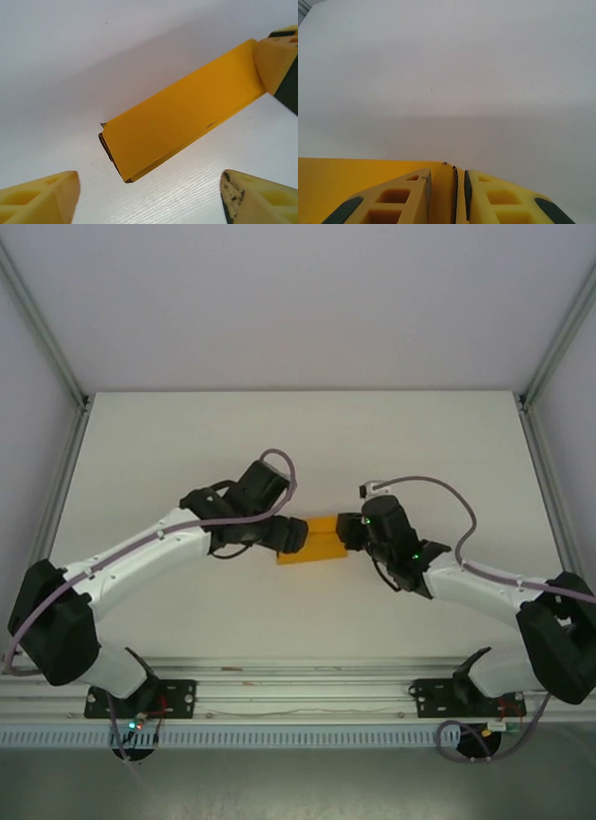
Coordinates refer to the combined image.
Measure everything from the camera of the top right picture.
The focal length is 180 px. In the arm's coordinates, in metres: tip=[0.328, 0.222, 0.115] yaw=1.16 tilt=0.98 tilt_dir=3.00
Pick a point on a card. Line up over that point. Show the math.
Card: at (344, 177)
Spot straight below the gripper: (456, 182)
Gap right in the image ~ -0.086 m
Gap up in the image ~ 0.006 m
Image right, in the arm's axes = (cos(yaw), sin(yaw)) = (cos(1.16), sin(1.16)) = (0.399, 0.917)
Image up, in the arm's axes = (-sin(yaw), cos(yaw)) = (-0.917, 0.399)
Move = gap right * image right + gap up * image up = -0.086 * (0.399, 0.917) + 0.006 * (-0.917, 0.399) = (-0.040, -0.076) m
New position = tip + move = (0.328, 0.222) + (-0.040, -0.076) = (0.288, 0.146) m
Length of the move = sqrt((-0.040)**2 + (-0.076)**2) = 0.086 m
Lined up already (within 0.02 m)? 0.086 >= 0.02, so no
